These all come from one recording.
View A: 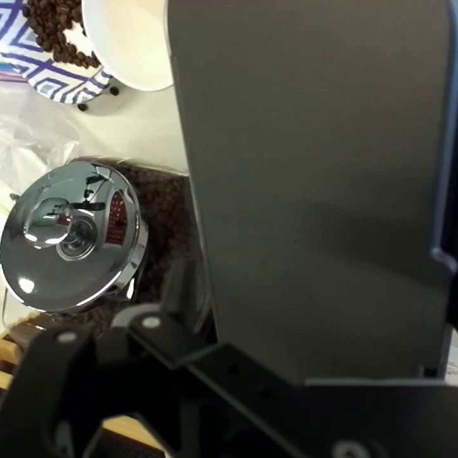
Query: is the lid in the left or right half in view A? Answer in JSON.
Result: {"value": "left"}
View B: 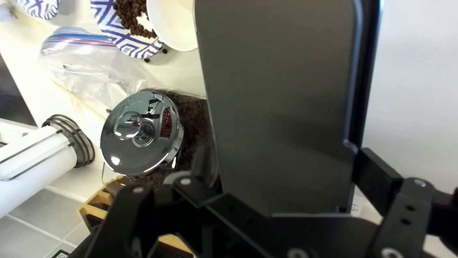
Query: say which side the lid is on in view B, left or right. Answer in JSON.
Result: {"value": "left"}
